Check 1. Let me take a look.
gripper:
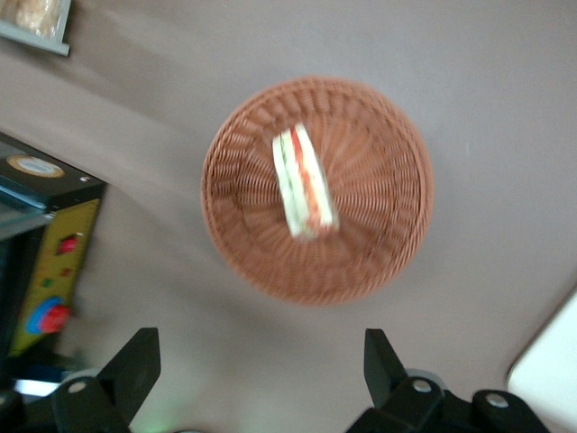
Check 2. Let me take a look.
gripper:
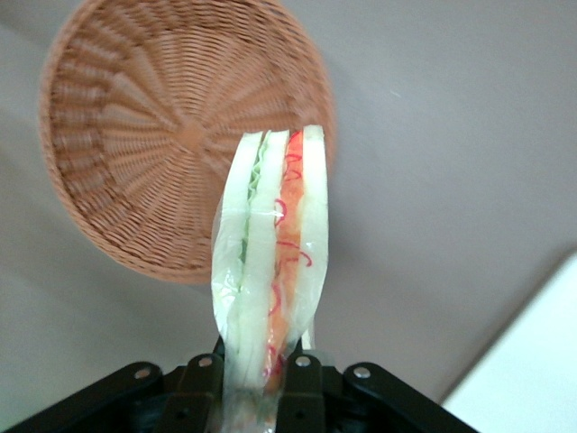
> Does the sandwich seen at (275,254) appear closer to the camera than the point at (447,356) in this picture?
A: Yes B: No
A
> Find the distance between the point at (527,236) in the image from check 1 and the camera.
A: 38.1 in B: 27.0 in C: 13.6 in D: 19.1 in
D
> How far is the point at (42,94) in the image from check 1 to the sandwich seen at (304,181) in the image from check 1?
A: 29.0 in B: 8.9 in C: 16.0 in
C
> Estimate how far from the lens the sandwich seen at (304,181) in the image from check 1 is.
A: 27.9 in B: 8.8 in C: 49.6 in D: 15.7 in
D
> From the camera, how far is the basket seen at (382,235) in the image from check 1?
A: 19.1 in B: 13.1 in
A
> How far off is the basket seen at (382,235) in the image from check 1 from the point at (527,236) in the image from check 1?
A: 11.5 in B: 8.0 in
B
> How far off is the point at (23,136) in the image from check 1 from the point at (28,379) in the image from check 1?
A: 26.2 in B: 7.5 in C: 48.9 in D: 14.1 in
D
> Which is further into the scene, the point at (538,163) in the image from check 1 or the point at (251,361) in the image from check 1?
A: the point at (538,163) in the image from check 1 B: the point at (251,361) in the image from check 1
B
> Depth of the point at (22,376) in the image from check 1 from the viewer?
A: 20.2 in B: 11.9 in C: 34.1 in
A
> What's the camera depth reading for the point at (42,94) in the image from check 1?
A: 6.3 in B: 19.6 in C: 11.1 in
B
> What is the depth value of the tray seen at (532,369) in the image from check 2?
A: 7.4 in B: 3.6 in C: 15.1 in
C
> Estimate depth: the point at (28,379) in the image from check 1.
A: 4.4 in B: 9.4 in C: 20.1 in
C
